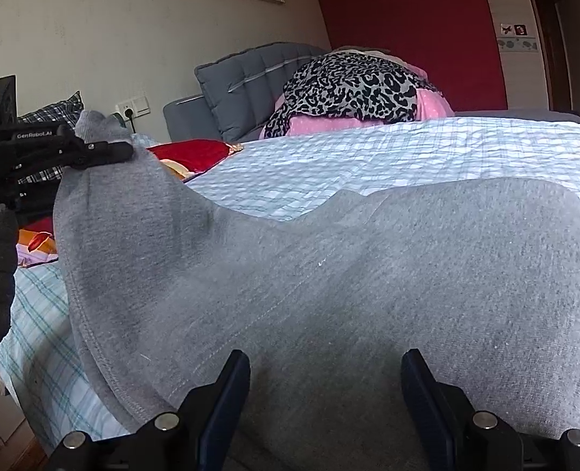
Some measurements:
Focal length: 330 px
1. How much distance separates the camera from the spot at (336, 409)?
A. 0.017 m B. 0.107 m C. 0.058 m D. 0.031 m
B. 0.107 m
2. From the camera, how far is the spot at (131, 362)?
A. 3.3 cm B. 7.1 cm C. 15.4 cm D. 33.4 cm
C. 15.4 cm
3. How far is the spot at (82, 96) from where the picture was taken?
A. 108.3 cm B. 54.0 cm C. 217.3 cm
A. 108.3 cm
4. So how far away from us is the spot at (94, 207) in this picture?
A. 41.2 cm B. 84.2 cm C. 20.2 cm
C. 20.2 cm
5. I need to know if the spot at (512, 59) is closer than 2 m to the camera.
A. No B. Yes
A. No
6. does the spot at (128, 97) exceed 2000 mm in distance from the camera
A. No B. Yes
A. No
